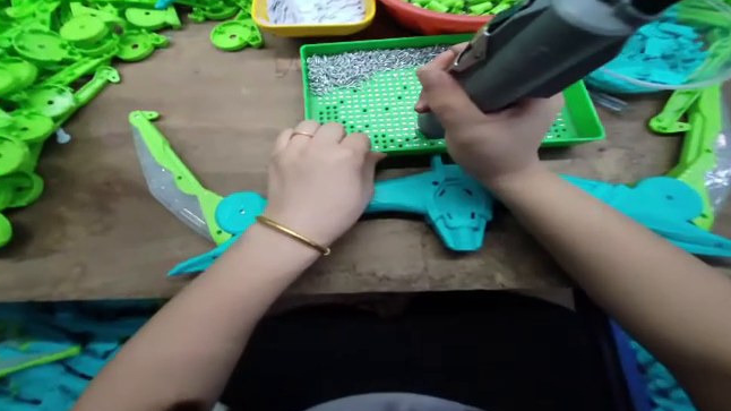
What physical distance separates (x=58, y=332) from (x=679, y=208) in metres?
0.99

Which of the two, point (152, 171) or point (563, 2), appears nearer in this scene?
point (563, 2)

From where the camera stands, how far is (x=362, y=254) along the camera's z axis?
1.092 ft

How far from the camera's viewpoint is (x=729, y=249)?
1.036ft

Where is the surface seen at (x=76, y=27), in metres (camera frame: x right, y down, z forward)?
(-0.291, -0.229, 0.296)

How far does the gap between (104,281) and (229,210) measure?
0.474ft

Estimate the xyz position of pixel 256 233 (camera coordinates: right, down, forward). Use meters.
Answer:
(-0.073, 0.023, 0.248)

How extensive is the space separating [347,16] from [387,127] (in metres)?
0.16

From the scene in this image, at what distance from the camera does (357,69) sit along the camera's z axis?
0.32 meters

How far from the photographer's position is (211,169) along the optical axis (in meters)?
0.34

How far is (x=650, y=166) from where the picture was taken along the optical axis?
0.35m

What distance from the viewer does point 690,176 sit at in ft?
1.05

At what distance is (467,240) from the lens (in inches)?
12.02

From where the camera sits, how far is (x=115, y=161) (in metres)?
0.33

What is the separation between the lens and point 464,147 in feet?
0.70

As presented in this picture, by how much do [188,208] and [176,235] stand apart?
4.2 cm

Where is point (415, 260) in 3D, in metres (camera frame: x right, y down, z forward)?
(0.039, 0.056, 0.332)

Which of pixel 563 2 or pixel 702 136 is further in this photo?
pixel 702 136

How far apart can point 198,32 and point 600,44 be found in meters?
0.38

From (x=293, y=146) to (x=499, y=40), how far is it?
0.16 metres
